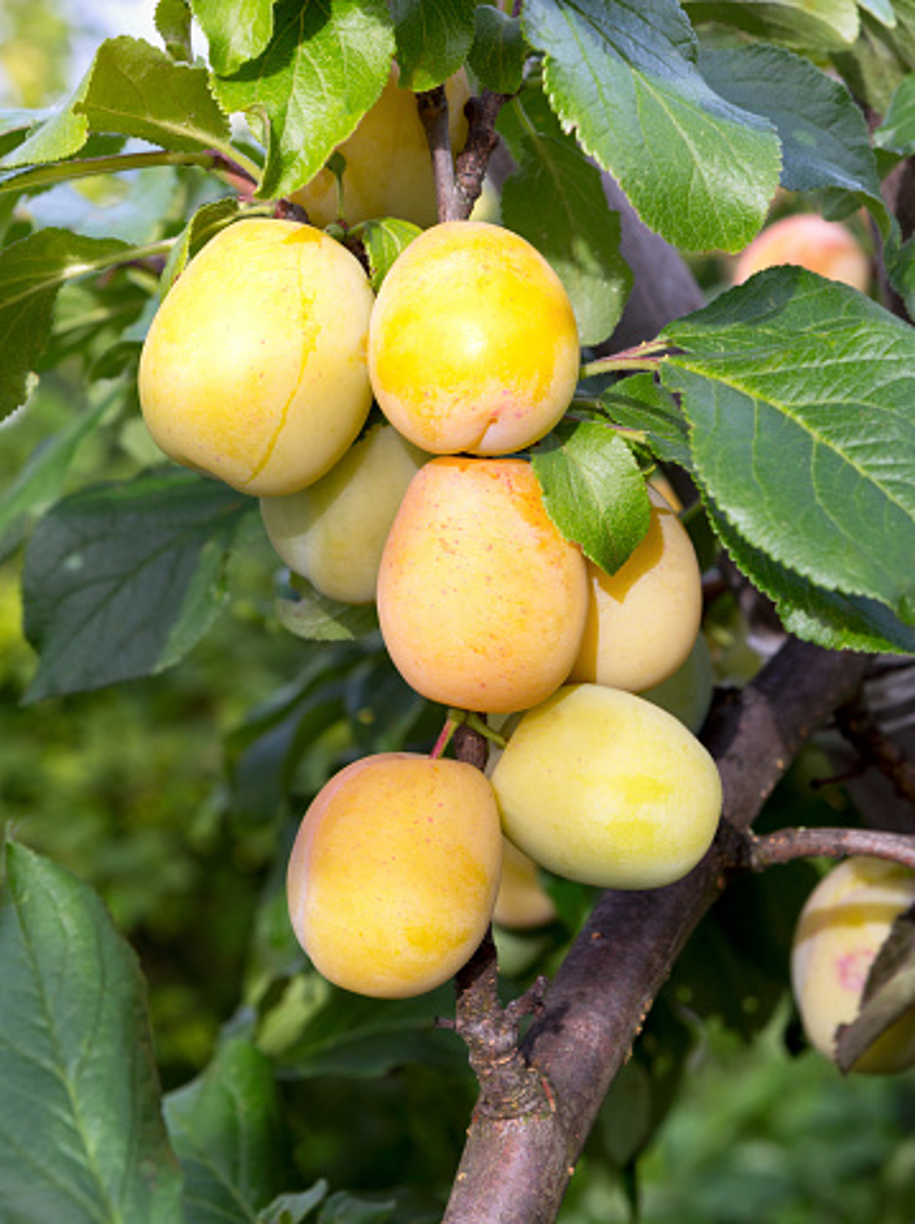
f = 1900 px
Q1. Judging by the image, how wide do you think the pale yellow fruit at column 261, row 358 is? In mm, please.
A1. 40

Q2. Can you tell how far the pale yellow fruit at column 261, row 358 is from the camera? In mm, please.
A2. 329

